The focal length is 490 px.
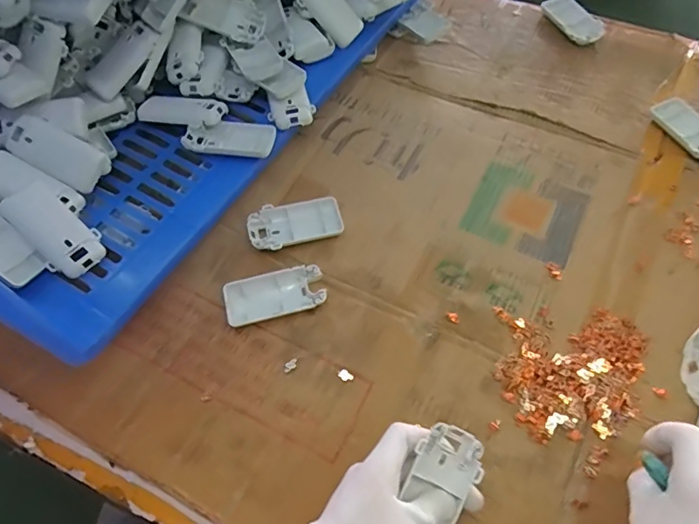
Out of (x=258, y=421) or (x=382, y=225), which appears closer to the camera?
(x=258, y=421)

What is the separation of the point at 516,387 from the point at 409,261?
15.4cm

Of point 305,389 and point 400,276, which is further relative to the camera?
point 400,276

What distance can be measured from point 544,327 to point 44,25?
558mm

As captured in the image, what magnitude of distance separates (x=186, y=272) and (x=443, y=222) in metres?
0.269

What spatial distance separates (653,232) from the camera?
19.58 inches

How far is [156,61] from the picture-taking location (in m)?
0.538

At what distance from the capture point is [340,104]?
0.595 meters

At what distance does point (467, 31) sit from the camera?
2.188 feet

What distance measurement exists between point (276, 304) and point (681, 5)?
6.353ft

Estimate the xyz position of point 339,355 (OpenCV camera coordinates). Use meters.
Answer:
(-0.009, 0.087, 0.449)

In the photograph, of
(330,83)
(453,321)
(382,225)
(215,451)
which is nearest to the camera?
(215,451)

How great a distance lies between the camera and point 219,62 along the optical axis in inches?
21.76

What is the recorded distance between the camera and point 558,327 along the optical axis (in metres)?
0.453

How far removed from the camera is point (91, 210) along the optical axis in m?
0.495

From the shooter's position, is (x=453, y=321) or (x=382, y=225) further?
(x=382, y=225)

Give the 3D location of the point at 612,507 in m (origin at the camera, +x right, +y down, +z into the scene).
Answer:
(0.207, 0.194, 0.382)

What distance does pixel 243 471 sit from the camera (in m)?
0.407

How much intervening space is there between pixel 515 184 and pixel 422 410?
0.862 feet

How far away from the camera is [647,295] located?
467 millimetres

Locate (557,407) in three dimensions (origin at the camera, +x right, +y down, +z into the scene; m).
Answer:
(0.180, 0.126, 0.419)

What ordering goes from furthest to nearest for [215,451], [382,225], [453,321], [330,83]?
[330,83], [382,225], [453,321], [215,451]

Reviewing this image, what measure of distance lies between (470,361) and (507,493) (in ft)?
0.362
